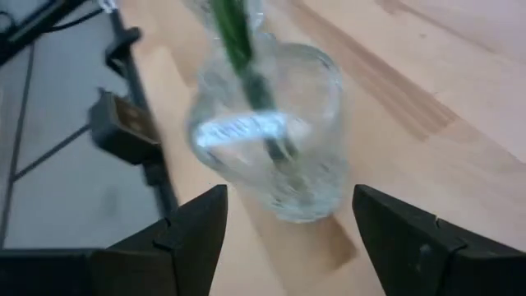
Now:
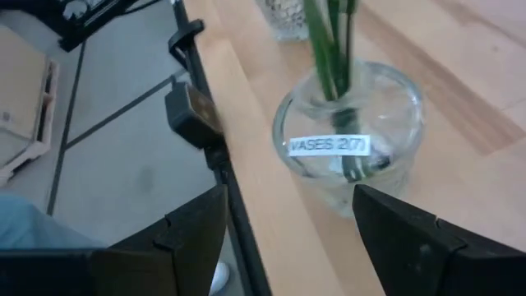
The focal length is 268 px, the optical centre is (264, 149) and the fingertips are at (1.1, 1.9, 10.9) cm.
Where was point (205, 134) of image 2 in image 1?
[141, 148]
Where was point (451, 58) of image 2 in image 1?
[381, 45]
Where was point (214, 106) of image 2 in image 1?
[151, 118]
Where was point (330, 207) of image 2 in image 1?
[272, 213]
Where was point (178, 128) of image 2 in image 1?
[104, 144]
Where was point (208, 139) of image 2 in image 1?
[145, 153]
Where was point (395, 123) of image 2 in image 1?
[315, 102]
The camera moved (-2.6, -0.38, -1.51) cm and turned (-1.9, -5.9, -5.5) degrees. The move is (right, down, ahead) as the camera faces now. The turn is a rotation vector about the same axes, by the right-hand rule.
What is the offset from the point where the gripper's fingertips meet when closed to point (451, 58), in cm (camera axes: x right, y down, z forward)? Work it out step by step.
In image 1: (381, 45)
Lens distortion: small
Corrected for the turn = (381, 45) rotated by (1.9, 5.9, 5.5) degrees = (428, 43)
Parallax in x = 428 - 451 = -23 px
Pixels from centre = 428 - 264 = 164 px
Depth = (focal length * move right - pixels from centre * move ahead) / parallax = (268 * (-2.6) - 164 * (-1.51)) / (-23) = (-696.8 - (-247.64)) / (-23) = -449.16 / (-23) = 19.5 cm
Right of the camera ≈ 13.8 cm
Down from the camera ≈ -6.7 cm
Offset = (right, down, depth) - fingertips = (13.8, -6.7, 19.5) - (1.1, 1.9, 10.9) = (12.7, -8.6, 8.6) cm
Between the fingers? no
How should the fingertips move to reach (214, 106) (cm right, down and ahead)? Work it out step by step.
In image 1: (151, 118)
Lens distortion: small
Corrected for the turn = (151, 118) rotated by (1.9, 5.9, 5.5) degrees = (185, 101)
Parallax in x = 185 - 214 = -29 px
Pixels from centre = 185 - 264 = -79 px
Depth = (focal length * move right - pixels from centre * move ahead) / parallax = (268 * (-2.6) - (-79) * (-1.51)) / (-29) = (-696.8 - 119.29) / (-29) = -816.09 / (-29) = 28.1 cm
Right of the camera = (x - centre x) * depth / focal length = (214 - 264) * 28.1 / 268 = -5.2 cm
Down from the camera = (y - centre y) * depth / focal length = (106 - 149) * 28.1 / 268 = -4.5 cm
Offset = (right, down, depth) - fingertips = (-5.2, -4.5, 28.1) - (1.1, 1.9, 10.9) = (-6.3, -6.4, 17.2) cm
Between the fingers? no
